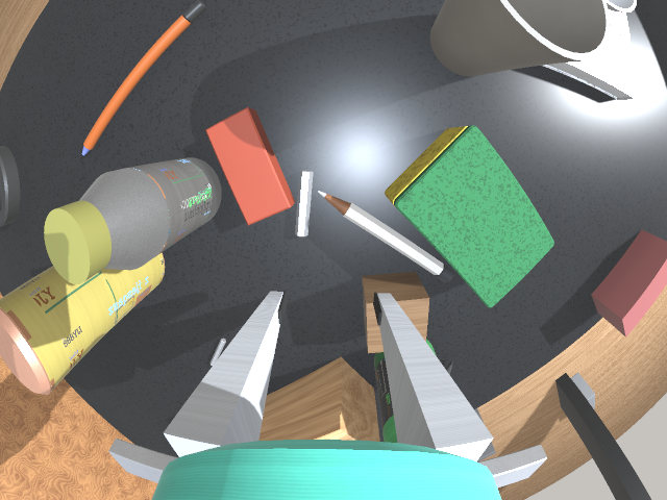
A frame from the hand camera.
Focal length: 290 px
For the arm to point straight at the block seen at [250, 166], its up/down shift in the gripper's own frame is 6.6 centimetres up.
The vertical component of the pencil seen at [390, 238]'s offset from the gripper axis, in the wrist image, is 2.0 centimetres up.
The lateral offset of the cube seen at [404, 295] from the gripper fingertips is 4.4 centimetres right.
To center the driver bit seen at [218, 351] on the tool axis, the gripper moves 9.4 centimetres left and 8.1 centimetres down.
The left/right gap between the gripper fingers and the block seen at [250, 166] measures 4.5 centimetres left.
For the TCP to aim directly at the bottle seen at [130, 217], the required in-plane correction is 7.9 centimetres left and 5.5 centimetres up.
The in-plane displacement between the gripper axis and the block seen at [322, 407] amounts to 0.6 centimetres left and 9.1 centimetres down.
Taken left-right from the claw, the driver bit seen at [303, 202] is located 1.6 centimetres left.
